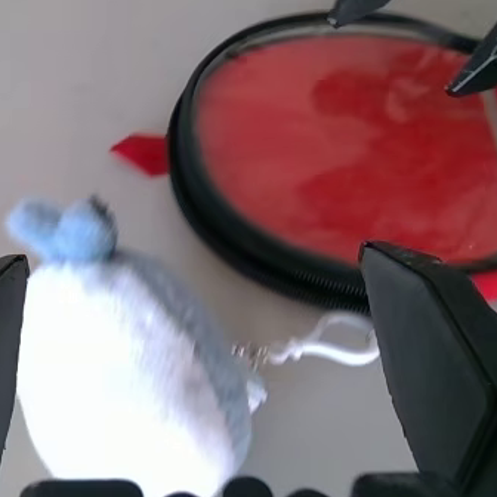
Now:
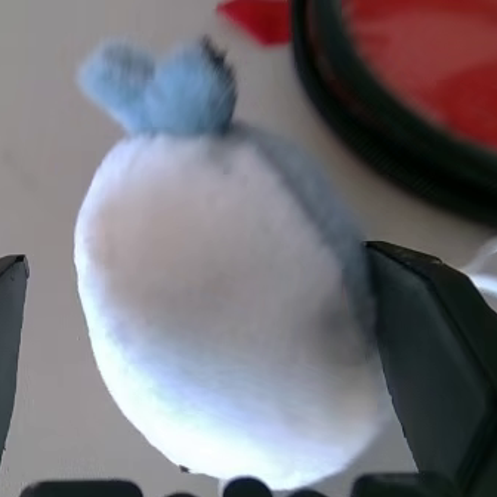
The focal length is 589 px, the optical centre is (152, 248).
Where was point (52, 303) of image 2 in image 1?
out of view
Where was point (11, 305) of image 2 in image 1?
on the gripper
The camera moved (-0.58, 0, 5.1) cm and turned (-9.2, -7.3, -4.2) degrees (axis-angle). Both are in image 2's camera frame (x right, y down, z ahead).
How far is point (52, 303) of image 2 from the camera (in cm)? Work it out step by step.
In image 1: out of view, so can't triangulate
Estimated depth ≈ 21.0 cm
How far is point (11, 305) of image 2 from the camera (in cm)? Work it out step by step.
In image 1: it moves with the camera, so can't triangulate
Estimated depth ≈ 11.4 cm
